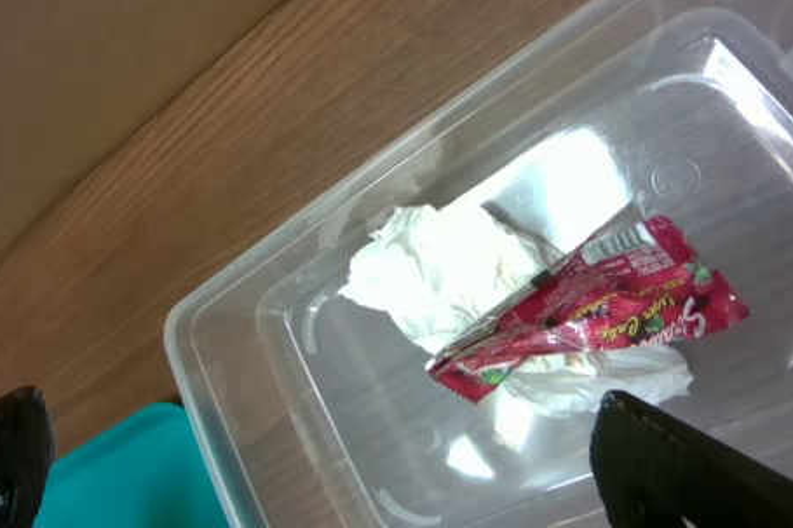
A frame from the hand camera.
### quick check: the red wrapper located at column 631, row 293 left or right of the tool tip
right

### From where this photo was taken, how far away is the red wrapper?
about 24.8 cm

